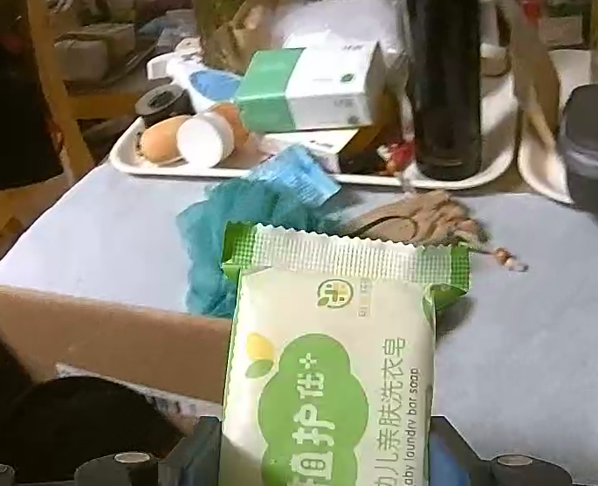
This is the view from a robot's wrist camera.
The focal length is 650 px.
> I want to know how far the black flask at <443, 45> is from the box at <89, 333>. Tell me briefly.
I get 14.4 in.
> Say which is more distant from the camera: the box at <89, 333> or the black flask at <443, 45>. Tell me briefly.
The black flask.
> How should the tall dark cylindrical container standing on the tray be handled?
Grip it firmly around its body and keep it upright so it doesn't tip over.
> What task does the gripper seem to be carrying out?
Grasping or moving a wrapped soap bar
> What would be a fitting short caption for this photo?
Baby laundry soap above a cluttered table
